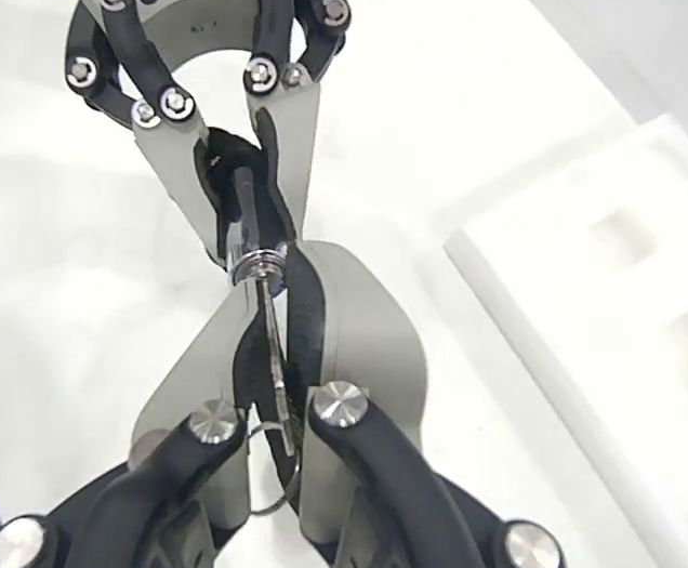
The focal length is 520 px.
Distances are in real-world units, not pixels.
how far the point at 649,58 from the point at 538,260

1.226 m.

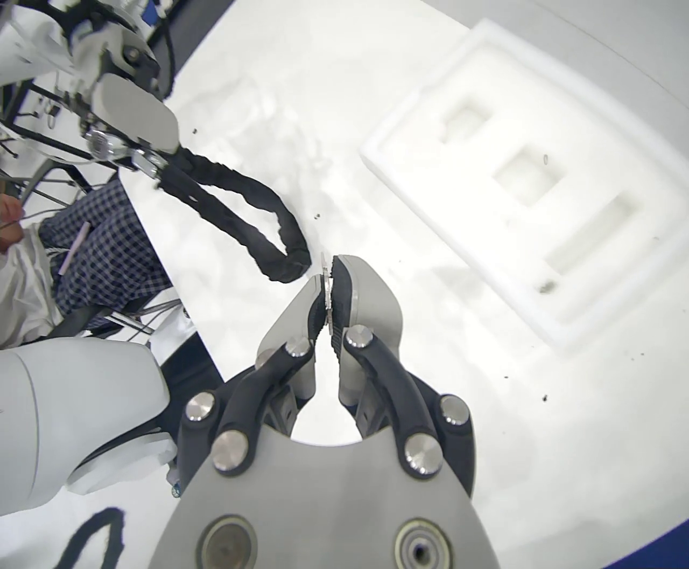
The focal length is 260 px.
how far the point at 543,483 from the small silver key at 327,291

0.353 m.

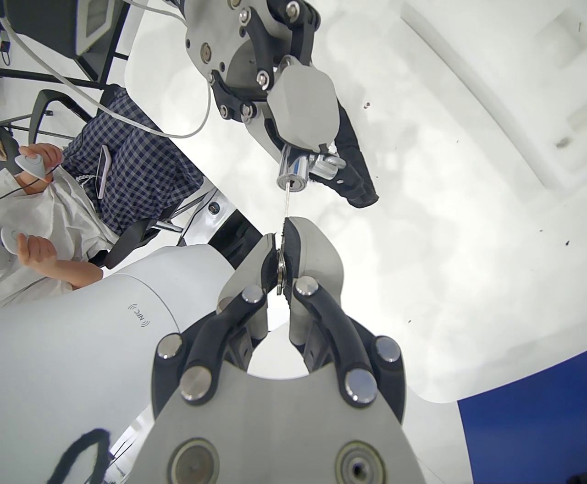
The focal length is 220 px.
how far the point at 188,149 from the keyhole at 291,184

0.411 m.

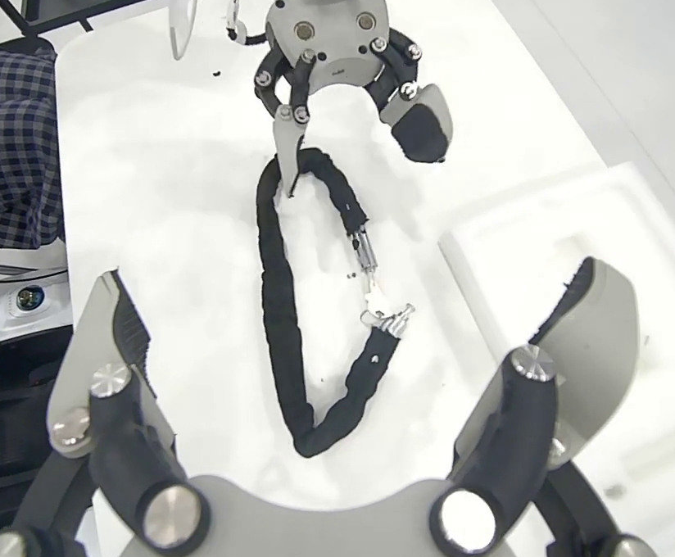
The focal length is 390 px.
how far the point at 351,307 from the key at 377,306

0.026 m.

